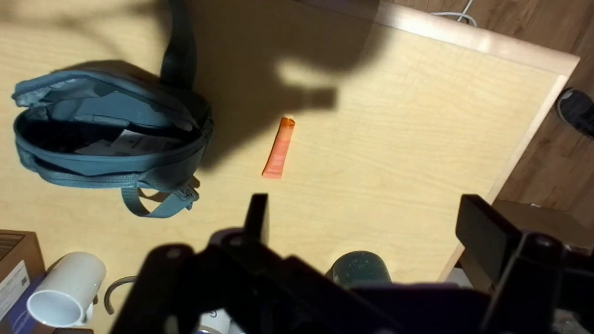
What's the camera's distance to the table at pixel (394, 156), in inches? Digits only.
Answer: 20.0
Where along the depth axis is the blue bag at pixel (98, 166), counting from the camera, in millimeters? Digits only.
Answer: 343
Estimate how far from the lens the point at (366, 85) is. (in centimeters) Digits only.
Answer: 45.5
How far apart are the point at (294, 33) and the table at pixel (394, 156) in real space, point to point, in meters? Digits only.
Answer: 0.222
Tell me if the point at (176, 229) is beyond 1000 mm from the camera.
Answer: No
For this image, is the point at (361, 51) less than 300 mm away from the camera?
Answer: No
